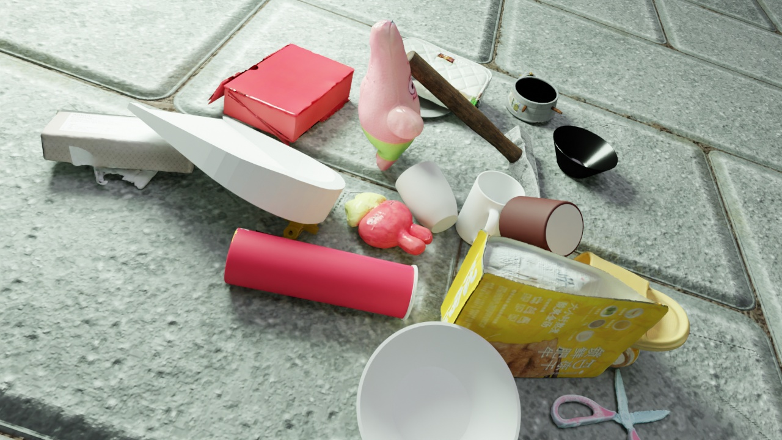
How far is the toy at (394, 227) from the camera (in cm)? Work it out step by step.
Edge pixels: (345, 210), (432, 239)
True size across the line of sight: about 12.9 cm
Apparent size = sqrt((432 - 345)^2 + (239 - 210)^2) = 92 px
Focal length: about 560 px
Distance from the camera = focal length * true size / apparent size = 560 * 12.9 / 92 = 78.5 cm
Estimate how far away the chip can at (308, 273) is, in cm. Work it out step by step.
Edge pixels: (227, 254), (415, 292)
True size across the line of sight: about 23.2 cm
Apparent size = sqrt((415 - 227)^2 + (292 - 254)^2) = 192 px
Distance from the camera = focal length * true size / apparent size = 560 * 23.2 / 192 = 67.7 cm
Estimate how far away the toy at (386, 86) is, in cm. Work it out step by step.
Edge pixels: (372, 27), (404, 151)
True size across the line of sight: about 19.1 cm
Apparent size = sqrt((404 - 372)^2 + (151 - 27)^2) = 128 px
Distance from the camera = focal length * true size / apparent size = 560 * 19.1 / 128 = 83.6 cm
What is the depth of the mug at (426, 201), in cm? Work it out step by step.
Edge pixels: (409, 167), (448, 228)
True size across the line of sight: about 10.8 cm
Apparent size = sqrt((448 - 409)^2 + (228 - 167)^2) = 72 px
Distance from the camera = focal length * true size / apparent size = 560 * 10.8 / 72 = 84.0 cm
